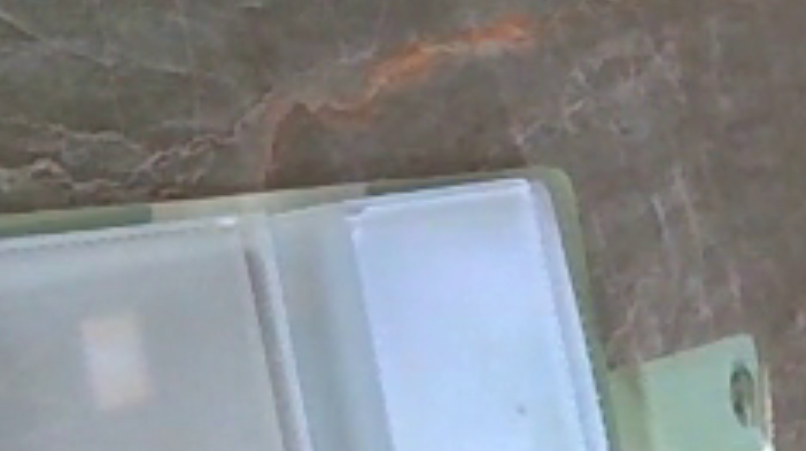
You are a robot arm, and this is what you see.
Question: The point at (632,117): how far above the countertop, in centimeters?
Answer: It's 0 centimetres up.

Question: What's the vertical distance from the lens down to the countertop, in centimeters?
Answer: It's 14 centimetres up.

